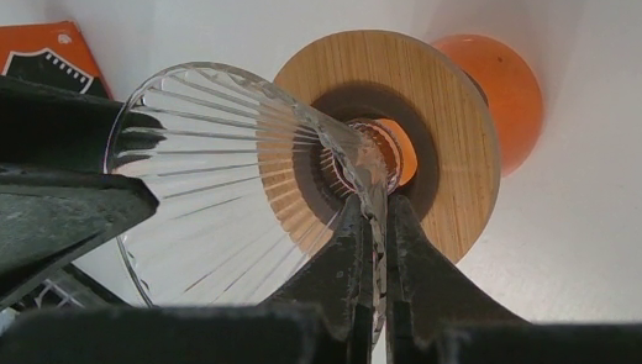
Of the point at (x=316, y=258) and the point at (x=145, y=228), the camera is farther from the point at (x=145, y=228).
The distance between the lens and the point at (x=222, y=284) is 7.2 in.
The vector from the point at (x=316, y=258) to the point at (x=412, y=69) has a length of 3.9 in.
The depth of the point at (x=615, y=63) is 10.4 in.
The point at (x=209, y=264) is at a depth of 7.2 in.
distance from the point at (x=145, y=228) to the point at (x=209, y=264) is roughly 0.9 in
